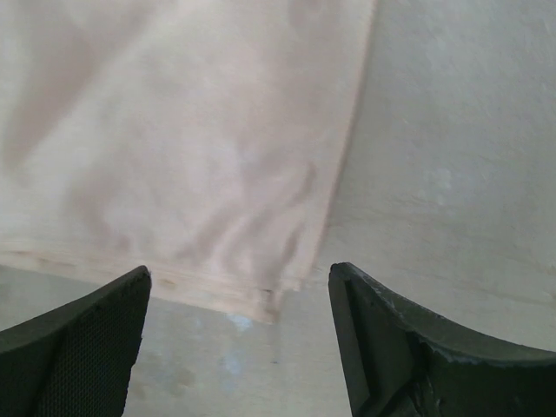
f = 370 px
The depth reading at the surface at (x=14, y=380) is 6.7 cm.
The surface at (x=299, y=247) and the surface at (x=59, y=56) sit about 18.3 cm from each other.
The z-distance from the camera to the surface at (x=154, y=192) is 23.0 cm.
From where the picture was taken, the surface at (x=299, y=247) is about 23.4 cm away.
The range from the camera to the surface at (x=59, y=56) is 21.4 cm.
